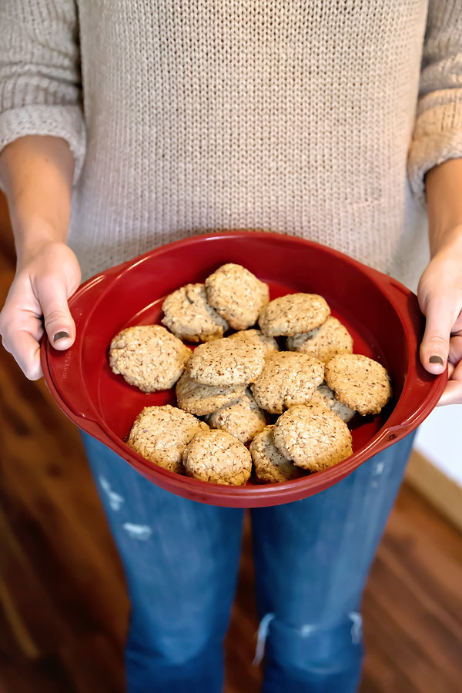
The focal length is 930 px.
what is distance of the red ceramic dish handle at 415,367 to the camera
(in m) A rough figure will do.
0.68
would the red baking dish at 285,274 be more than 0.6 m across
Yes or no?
No
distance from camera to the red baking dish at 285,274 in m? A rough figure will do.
0.80
